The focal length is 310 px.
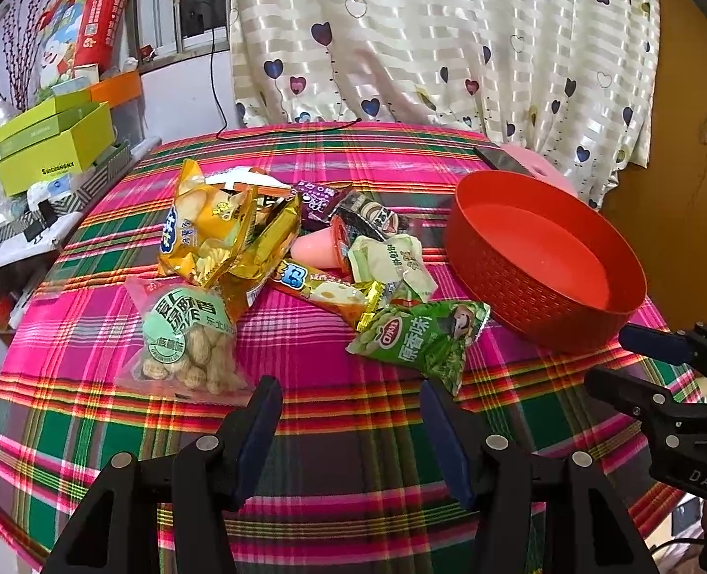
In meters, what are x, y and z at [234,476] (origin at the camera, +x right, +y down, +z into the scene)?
(-0.030, 0.048, 0.062)

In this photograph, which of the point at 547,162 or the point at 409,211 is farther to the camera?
the point at 547,162

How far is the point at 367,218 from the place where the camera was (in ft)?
0.915

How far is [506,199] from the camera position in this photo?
0.332 metres

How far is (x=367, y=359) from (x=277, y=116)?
0.638 m

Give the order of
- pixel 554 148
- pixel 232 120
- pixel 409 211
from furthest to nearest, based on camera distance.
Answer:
pixel 554 148
pixel 232 120
pixel 409 211

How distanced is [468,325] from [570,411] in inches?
4.15

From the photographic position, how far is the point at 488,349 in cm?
20.4

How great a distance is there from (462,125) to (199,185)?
704 mm

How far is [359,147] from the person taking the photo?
475 millimetres

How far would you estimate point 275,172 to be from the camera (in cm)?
39.3

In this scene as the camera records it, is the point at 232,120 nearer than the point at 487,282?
No

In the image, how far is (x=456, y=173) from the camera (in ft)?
1.393

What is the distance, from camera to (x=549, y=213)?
32.3 centimetres

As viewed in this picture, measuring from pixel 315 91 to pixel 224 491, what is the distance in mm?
789

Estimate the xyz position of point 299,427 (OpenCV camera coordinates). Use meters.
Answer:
(-0.031, 0.081, 0.161)

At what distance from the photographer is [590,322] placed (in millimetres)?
169

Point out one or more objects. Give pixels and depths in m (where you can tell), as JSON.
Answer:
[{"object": "empty red round basket", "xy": [614, 314]}, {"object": "pink jelly cup", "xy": [320, 247], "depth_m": 0.231}, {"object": "side shelf", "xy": [16, 250]}, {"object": "pale green packet", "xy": [389, 265], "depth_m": 0.232}, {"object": "black cable", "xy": [291, 132]}, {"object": "plaid tablecloth", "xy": [350, 469], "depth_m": 0.145}]
